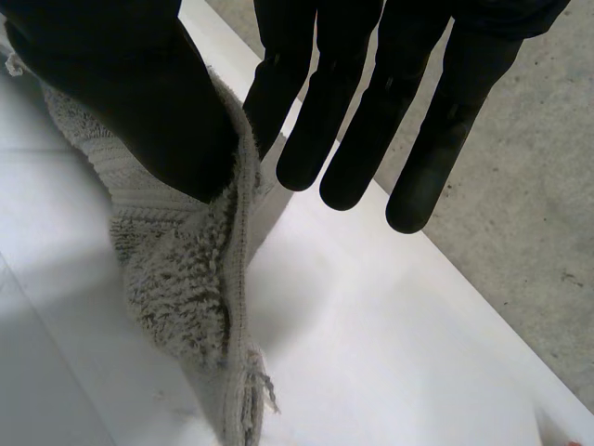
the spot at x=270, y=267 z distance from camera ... 9.3 inches
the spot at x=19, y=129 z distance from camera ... 6.8 inches
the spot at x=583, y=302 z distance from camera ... 19.8 inches
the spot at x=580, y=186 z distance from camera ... 19.0 inches
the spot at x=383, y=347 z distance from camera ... 10.2 inches
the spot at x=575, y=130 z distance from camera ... 18.8 inches
